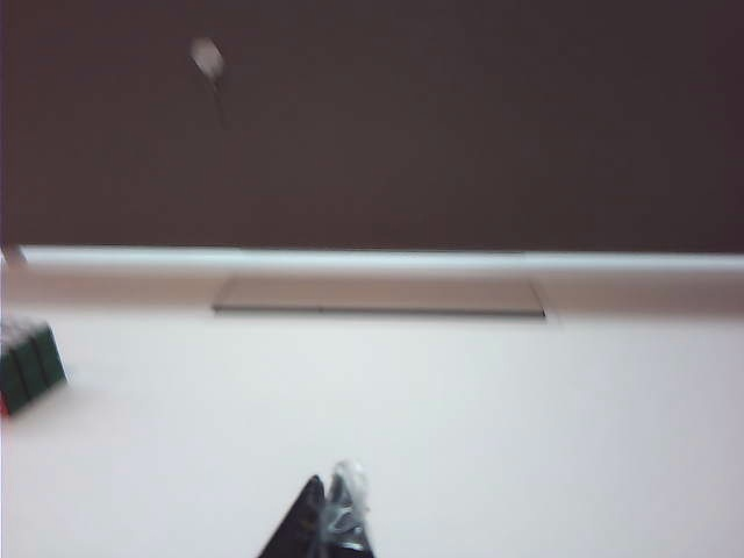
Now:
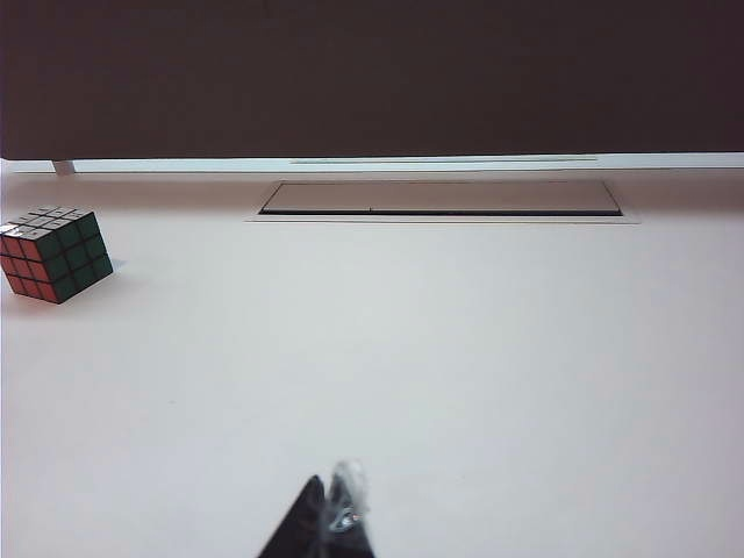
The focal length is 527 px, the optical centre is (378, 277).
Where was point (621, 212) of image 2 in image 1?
[544, 313]
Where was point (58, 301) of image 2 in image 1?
[9, 414]
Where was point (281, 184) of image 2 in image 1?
[234, 277]
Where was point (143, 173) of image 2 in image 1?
[96, 265]
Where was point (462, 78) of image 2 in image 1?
[403, 187]
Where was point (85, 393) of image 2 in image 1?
[43, 520]
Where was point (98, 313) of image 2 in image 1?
[52, 428]
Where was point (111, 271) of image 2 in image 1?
[64, 381]
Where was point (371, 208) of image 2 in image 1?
[321, 305]
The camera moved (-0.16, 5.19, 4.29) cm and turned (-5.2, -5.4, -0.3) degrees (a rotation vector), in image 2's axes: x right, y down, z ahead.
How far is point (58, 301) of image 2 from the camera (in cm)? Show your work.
In image 1: (9, 414)
Lens distortion: small
With the camera's turn undone = (9, 414) rotated by (5.2, 5.4, 0.3) degrees = (84, 356)
Parallax in y = 356 - 301 = 55 px
Pixels from centre = 356 - 277 = 79 px
Depth = (focal length * move down - pixels from centre * move ahead) / parallax = (527 * 5.19 - 79 * 4.29) / 55 = (2735.13 - 338.91) / 55 = 2396.22 / 55 = 43.6 cm
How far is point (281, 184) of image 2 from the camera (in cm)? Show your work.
In image 1: (234, 277)
Lens distortion: small
With the camera's turn undone = (234, 277) rotated by (5.2, 5.4, 0.3) degrees = (286, 229)
Parallax in y = 229 - 184 = 45 px
Pixels from centre = 229 - 277 = -48 px
Depth = (focal length * move down - pixels from centre * move ahead) / parallax = (527 * 5.19 - (-48) * 4.29) / 45 = (2735.13 - (-205.92)) / 45 = 2941.05 / 45 = 65.4 cm
